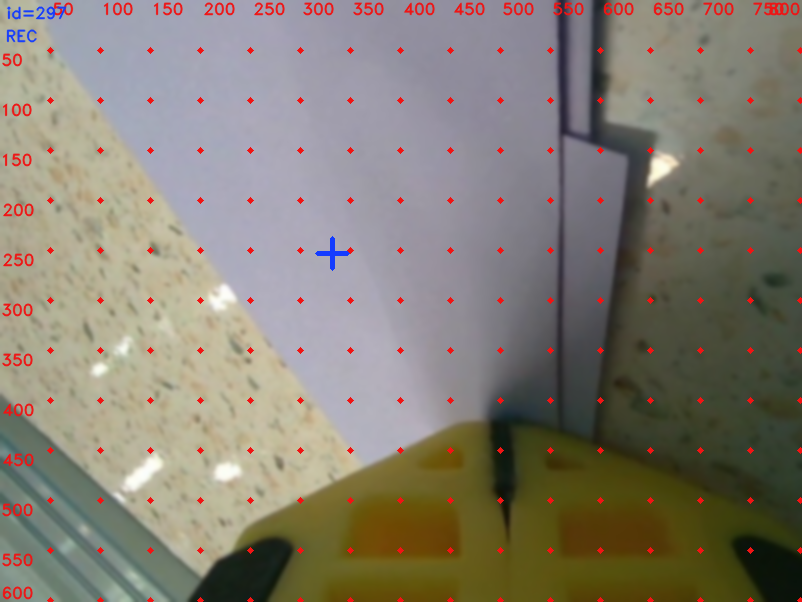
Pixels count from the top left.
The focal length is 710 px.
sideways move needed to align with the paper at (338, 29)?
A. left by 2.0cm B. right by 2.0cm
A

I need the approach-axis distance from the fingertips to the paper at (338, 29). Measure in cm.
1.2cm

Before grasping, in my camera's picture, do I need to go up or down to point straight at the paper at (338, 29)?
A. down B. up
B

